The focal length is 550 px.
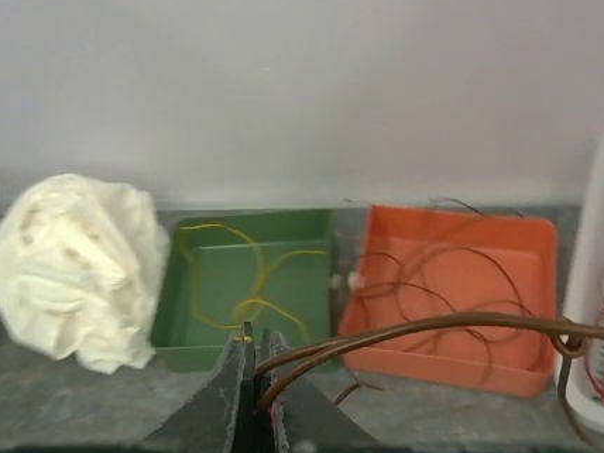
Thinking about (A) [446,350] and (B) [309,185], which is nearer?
(A) [446,350]

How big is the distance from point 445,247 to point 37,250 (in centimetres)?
49.4

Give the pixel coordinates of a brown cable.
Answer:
(425, 329)

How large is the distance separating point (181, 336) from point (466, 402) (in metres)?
0.322

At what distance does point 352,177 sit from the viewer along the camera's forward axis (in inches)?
28.80

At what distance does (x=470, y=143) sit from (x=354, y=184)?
0.502 feet

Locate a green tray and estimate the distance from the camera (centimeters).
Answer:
[243,225], 68.1 centimeters

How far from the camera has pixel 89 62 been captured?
632 mm

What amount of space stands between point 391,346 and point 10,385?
451 millimetres

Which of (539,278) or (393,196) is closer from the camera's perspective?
(539,278)

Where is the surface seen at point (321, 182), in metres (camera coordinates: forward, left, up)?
(0.744, -0.025, 0.057)

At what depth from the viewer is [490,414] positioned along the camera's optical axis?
53.6 centimetres

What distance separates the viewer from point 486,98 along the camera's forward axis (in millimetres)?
616

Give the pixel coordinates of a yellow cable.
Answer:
[236, 271]

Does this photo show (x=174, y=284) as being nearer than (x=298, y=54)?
No

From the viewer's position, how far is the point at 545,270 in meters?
0.601

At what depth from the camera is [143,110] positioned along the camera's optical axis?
68.1cm

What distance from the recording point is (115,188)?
696 mm

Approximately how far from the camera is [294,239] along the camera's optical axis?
0.699m

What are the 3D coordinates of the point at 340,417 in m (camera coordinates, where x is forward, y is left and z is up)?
(0.089, -0.006, -0.031)
